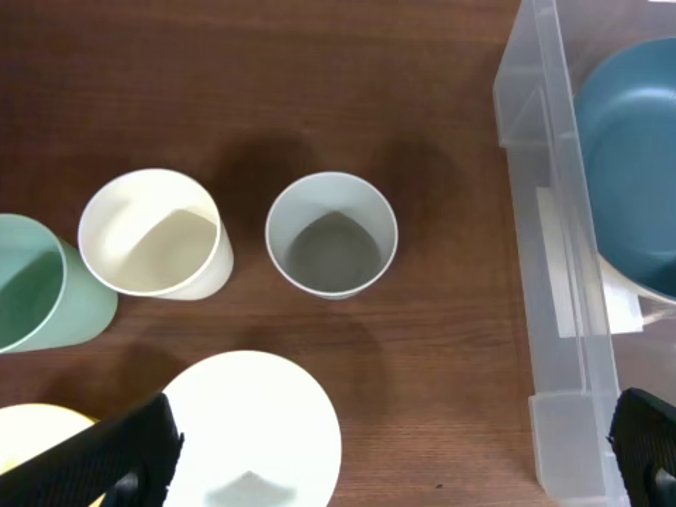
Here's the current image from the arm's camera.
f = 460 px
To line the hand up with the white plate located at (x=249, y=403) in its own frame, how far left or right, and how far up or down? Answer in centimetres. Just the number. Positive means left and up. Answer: [10.1, -15.4]
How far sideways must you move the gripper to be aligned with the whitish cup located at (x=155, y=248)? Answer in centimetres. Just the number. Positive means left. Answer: 17.5
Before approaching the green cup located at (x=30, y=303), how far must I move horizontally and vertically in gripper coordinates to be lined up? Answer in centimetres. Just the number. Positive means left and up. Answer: [25.3, -9.4]
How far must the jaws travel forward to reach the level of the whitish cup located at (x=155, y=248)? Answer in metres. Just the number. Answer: 0.223
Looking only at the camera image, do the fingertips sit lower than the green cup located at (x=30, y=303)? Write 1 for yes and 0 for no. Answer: 1
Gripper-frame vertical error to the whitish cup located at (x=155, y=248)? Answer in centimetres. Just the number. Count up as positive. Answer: -6.7
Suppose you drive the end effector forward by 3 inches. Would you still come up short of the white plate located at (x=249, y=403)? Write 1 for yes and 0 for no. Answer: 1
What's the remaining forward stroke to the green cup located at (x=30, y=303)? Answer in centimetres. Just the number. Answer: 19.2
